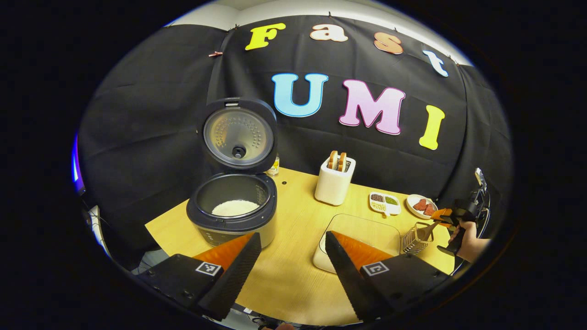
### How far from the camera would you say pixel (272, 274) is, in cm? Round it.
27 cm.

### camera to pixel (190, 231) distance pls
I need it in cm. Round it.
Maybe 36 cm.

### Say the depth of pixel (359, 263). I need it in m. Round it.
Depth: 0.07 m.

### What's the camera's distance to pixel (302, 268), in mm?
The camera is 294 mm from pixel (302, 268).

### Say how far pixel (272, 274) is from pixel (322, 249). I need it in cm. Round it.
Roughly 16 cm.

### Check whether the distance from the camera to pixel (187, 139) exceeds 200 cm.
No

